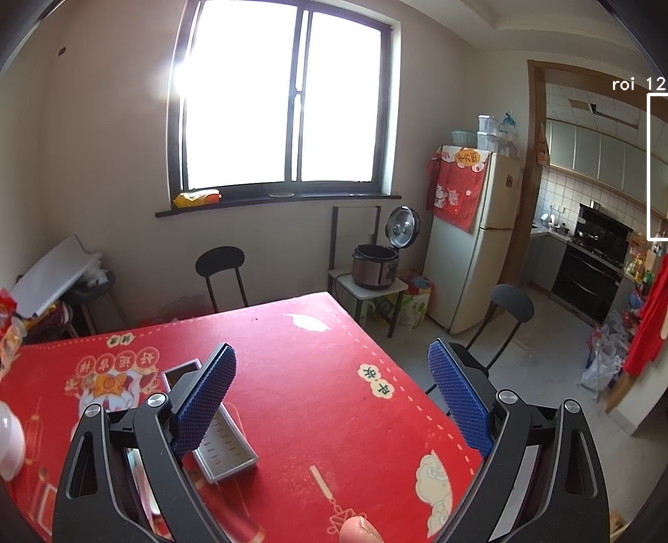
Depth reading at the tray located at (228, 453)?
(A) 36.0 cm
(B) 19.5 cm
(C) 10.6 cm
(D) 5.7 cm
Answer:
A
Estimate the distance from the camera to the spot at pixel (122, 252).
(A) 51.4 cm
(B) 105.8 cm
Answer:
B
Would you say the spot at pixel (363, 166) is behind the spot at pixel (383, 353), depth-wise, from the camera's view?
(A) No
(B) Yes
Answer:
B
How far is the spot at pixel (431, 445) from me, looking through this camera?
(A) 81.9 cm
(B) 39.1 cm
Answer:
B
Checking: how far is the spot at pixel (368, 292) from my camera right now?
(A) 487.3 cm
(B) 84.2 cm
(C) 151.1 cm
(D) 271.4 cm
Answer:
C
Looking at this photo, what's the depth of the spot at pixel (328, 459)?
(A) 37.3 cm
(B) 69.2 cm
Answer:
A
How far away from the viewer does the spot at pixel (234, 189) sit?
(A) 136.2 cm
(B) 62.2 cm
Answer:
A
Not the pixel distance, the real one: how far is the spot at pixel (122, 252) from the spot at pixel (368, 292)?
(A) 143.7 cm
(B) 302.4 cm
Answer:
A
